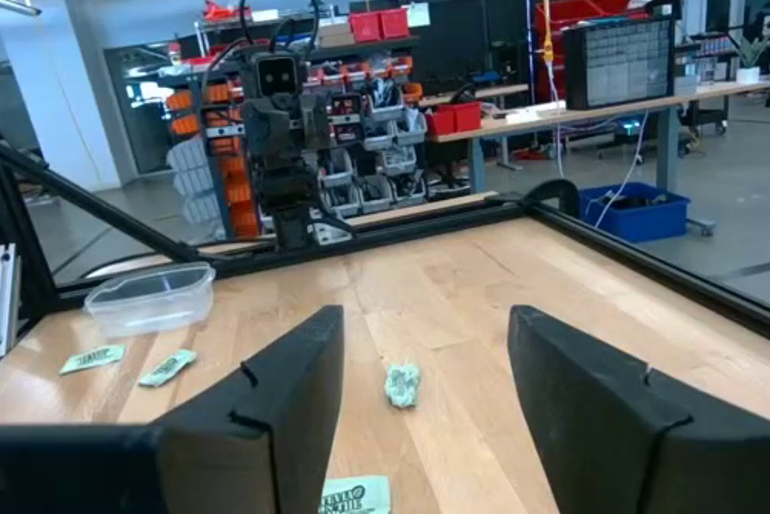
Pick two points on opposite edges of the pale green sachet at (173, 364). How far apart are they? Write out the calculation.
True span ≈ 5.4 cm
Edge pixels: (145, 385), (191, 352)
Apparent span = √((191 − 145)² + (385 − 352)²) = 57 px
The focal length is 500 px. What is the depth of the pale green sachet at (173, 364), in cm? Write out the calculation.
Distance = focal length × true span / apparent span = 500 × 5.4 / 57 = 47.4 cm
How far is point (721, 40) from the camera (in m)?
2.697
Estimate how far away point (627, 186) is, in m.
2.737
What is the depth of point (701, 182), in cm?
330.3
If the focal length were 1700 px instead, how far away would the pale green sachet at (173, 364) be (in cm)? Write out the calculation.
Distance = focal length × true span / apparent span = 1700 × 5.4 / 57 = 161.1 cm
